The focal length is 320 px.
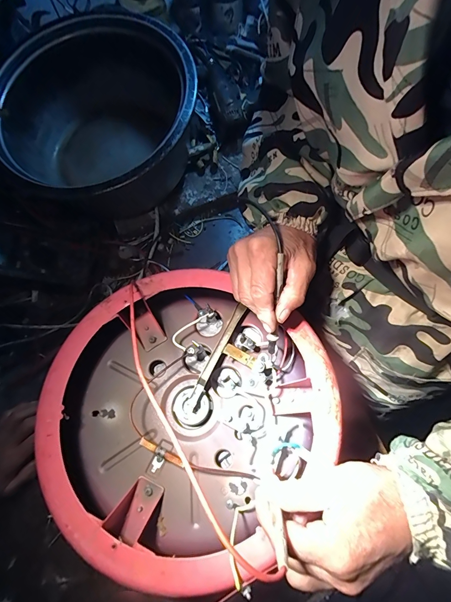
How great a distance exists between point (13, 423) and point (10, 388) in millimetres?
86

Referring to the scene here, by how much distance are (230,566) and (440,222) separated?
319 mm

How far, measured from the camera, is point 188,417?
1.216 feet

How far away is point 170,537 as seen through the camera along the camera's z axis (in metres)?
0.326

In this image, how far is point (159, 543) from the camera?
12.85 inches

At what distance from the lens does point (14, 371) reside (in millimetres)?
554

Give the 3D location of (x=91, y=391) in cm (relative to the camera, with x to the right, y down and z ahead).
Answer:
(-16.2, 10.9, 38.8)

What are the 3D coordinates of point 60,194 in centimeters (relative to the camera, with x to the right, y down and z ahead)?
(-25.0, -16.1, 48.8)

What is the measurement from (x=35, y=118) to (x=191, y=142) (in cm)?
30.3

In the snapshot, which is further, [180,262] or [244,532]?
[180,262]

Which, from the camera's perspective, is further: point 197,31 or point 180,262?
point 197,31

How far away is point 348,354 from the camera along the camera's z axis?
1.421 ft

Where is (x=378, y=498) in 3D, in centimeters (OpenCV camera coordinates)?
(11.3, 14.6, 23.7)

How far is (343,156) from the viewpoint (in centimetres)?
25.2

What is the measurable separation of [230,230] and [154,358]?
0.354 m

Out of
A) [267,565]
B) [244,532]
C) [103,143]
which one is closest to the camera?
[267,565]

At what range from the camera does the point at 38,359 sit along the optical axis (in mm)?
558

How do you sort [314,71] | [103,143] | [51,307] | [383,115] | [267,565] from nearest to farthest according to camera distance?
[383,115] < [314,71] < [267,565] < [51,307] < [103,143]

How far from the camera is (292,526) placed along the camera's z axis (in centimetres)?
24.7

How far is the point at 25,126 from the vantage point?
1.975 ft

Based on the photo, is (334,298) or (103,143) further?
(103,143)

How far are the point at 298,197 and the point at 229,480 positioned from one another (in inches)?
12.18

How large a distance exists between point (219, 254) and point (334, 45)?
1.425 feet
